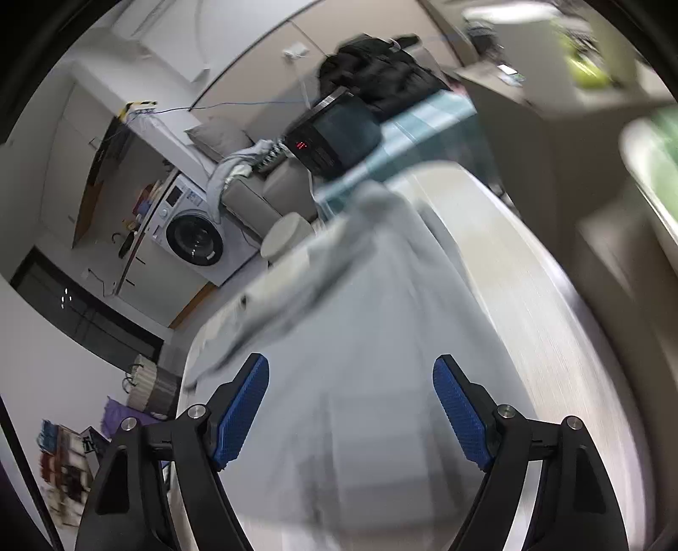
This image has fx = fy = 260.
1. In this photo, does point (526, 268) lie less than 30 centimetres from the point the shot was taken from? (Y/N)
Y
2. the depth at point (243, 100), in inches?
Depth: 55.4 inches.
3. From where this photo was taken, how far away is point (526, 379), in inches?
Depth: 5.7 inches.
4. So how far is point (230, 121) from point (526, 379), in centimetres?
Just about 214.7 centimetres.
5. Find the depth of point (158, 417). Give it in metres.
The depth is 1.198 metres.
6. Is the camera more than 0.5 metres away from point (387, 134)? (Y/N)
Y
